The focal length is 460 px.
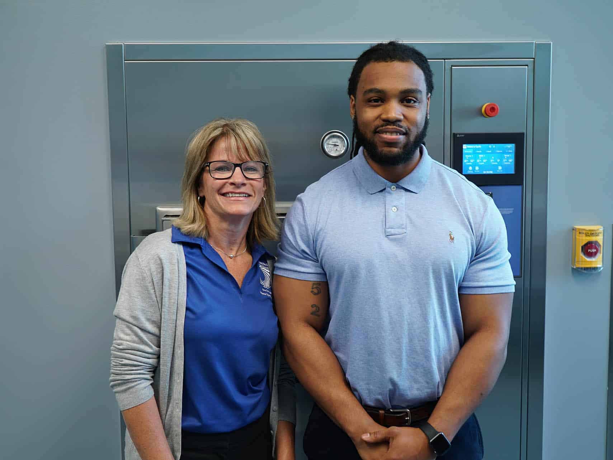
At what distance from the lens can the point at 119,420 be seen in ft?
5.50

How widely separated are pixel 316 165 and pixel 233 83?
0.41 metres

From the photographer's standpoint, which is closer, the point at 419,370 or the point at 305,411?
the point at 419,370

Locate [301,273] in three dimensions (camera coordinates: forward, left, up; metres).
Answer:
(1.28, 0.01, -0.12)

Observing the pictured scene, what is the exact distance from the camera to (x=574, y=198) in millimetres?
1664

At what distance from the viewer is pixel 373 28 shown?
5.23 feet

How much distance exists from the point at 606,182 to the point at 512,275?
61cm

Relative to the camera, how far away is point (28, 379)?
1.67 meters

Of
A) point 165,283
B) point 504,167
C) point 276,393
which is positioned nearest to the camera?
point 165,283

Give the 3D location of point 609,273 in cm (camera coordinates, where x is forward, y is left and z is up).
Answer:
(169, -113, -16)

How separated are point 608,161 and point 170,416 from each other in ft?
5.54

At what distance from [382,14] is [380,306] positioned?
1.03m

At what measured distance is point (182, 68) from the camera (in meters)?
1.57

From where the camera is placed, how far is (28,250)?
5.37 ft

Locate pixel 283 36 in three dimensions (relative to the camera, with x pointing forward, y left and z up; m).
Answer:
(1.60, 0.08, 0.68)

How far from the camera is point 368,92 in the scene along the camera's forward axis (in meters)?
1.25

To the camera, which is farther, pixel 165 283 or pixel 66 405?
pixel 66 405

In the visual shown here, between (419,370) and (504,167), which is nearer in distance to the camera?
(419,370)

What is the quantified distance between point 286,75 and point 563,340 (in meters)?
1.40

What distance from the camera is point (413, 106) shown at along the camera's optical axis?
124 cm

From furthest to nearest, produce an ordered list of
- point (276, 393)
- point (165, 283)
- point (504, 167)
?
point (504, 167) > point (276, 393) > point (165, 283)

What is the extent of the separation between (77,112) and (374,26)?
1079 mm

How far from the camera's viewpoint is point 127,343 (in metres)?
1.15
